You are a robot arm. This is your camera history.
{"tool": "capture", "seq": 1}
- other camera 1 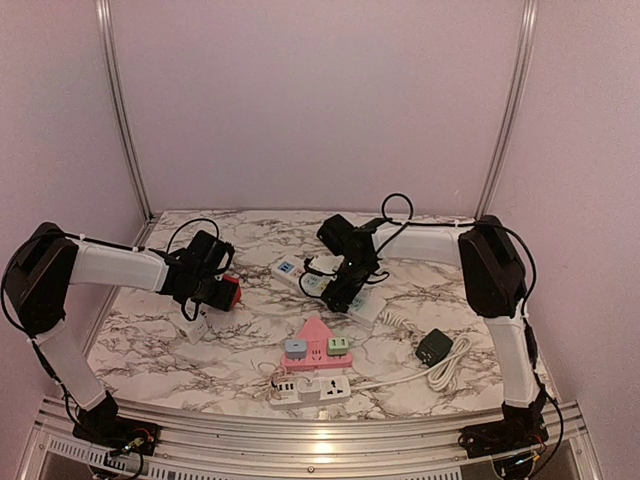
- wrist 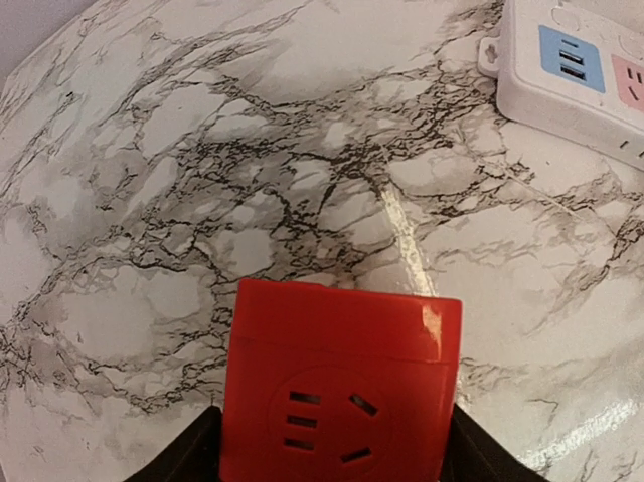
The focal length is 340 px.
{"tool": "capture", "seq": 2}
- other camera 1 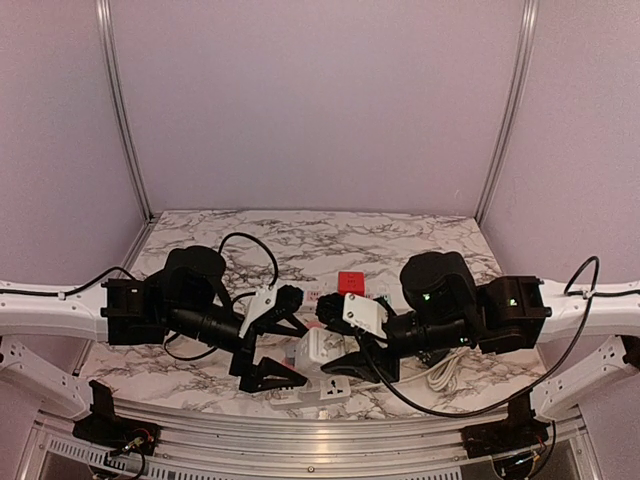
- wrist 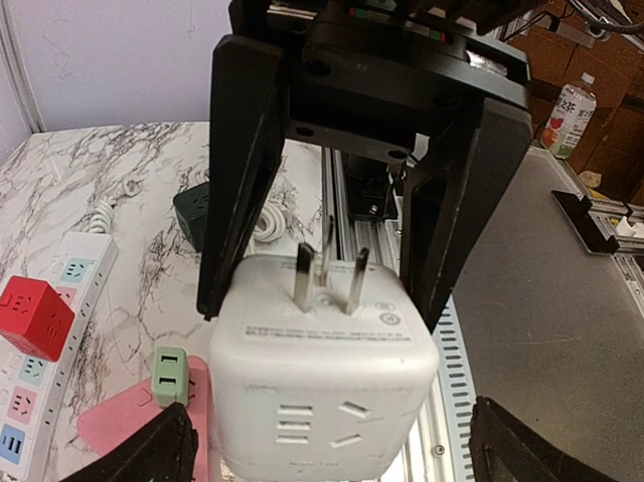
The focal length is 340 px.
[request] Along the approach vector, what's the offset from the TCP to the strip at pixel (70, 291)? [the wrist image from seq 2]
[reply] ~7.5 inches
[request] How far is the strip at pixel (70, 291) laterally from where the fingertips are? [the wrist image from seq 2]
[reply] left: 11.4 inches
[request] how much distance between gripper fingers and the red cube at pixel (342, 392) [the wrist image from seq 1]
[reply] ~1.1 inches
